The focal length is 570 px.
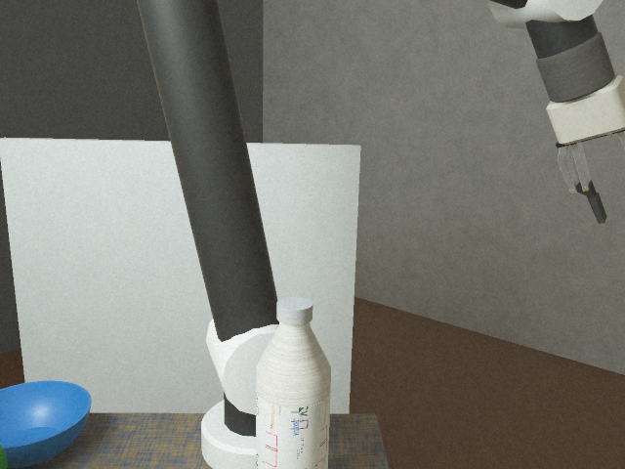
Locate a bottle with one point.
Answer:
(293, 394)

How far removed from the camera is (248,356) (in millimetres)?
521

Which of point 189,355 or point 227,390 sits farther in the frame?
point 189,355

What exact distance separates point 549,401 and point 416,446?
71.8 centimetres

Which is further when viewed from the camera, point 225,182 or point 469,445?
point 469,445

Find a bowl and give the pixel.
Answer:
(40, 419)

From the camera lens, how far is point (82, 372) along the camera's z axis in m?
1.036

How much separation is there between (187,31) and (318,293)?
0.631m

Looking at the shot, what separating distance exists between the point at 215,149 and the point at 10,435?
1.279 feet

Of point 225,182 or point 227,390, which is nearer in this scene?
point 225,182

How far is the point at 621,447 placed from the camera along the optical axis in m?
2.144

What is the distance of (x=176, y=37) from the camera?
0.450 m

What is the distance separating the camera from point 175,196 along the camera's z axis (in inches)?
37.87

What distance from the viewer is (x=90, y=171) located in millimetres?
947

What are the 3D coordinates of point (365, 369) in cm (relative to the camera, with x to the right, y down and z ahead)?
(25.1, 63.7, 268.8)

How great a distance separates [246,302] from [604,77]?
17.71 inches

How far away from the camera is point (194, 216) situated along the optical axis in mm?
505

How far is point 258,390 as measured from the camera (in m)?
0.481

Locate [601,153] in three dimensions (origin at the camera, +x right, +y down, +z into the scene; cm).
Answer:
(131.2, -36.6, 259.5)
